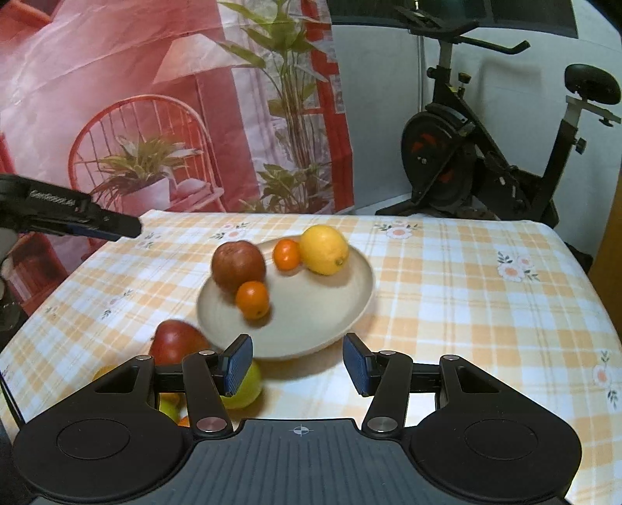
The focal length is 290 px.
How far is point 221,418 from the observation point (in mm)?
58

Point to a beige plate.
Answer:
(350, 311)

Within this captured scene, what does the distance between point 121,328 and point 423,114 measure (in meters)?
1.34

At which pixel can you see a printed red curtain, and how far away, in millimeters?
(156, 97), 585 millimeters

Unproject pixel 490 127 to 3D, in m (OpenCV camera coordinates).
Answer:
(0.902, -0.682, 1.017)

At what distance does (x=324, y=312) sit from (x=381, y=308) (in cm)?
6.0

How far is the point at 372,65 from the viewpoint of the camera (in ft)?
3.69

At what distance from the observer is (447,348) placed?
234mm

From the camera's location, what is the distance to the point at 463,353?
0.737ft

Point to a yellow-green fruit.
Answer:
(245,389)

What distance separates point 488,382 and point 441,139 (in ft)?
4.18

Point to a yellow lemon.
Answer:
(325, 251)

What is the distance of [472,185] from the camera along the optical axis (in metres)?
1.04

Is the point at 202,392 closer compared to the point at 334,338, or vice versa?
the point at 202,392

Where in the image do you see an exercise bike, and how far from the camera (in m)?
(486, 163), 0.728 m

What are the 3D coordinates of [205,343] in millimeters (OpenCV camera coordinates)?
(-83, 65, 245)

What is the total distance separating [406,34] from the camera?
1060 millimetres

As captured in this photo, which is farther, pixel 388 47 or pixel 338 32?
pixel 388 47

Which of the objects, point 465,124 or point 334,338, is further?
point 465,124

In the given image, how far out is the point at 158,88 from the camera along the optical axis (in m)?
0.58

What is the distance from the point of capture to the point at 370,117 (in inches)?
50.02

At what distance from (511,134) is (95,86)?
5.029 feet

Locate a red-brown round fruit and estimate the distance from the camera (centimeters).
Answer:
(238, 266), 31.1 centimeters
